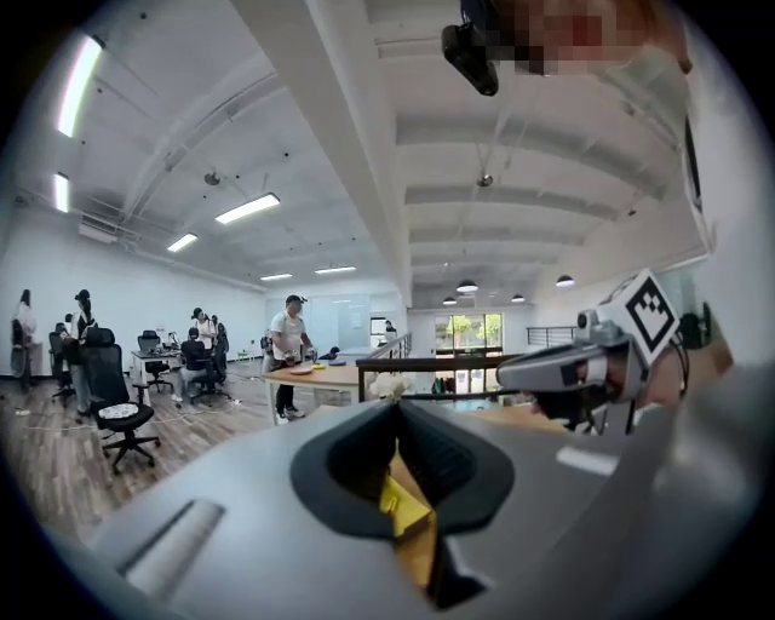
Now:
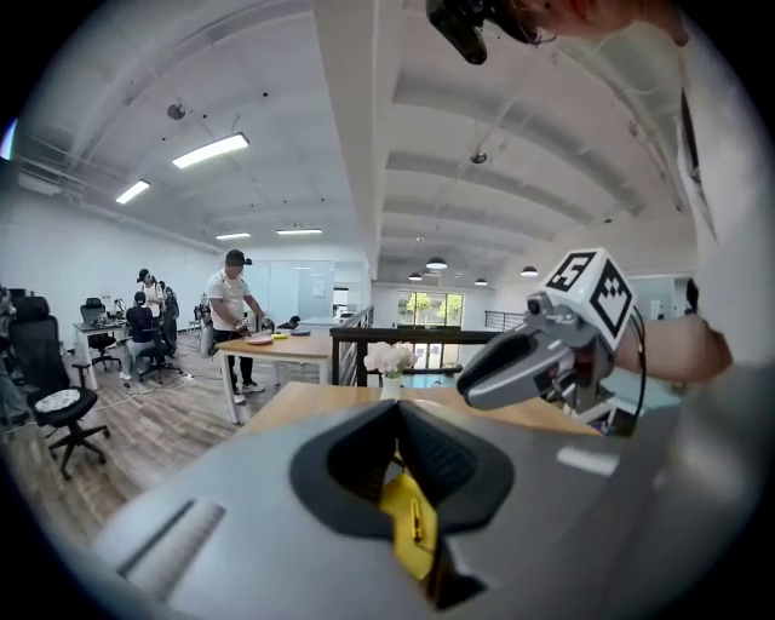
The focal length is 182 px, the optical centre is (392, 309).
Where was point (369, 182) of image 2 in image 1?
[385, 226]
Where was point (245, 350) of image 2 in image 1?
[287, 379]
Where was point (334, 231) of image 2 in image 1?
[367, 267]
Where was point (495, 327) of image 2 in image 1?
[539, 344]
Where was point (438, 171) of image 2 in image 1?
[454, 197]
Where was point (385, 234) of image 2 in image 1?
[415, 263]
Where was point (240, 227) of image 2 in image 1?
[282, 268]
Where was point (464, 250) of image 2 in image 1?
[495, 268]
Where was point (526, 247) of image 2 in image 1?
[557, 256]
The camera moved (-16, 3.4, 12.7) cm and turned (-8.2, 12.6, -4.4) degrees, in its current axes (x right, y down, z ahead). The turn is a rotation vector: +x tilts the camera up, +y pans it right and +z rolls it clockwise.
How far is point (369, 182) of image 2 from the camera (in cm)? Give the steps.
Same point in image 1: (385, 226)
Lens distortion: too large to triangulate
Depth ≈ 137.0 cm
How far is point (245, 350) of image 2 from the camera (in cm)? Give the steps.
Same point in image 1: (287, 379)
Lens distortion: too large to triangulate
Depth ≈ 121.6 cm
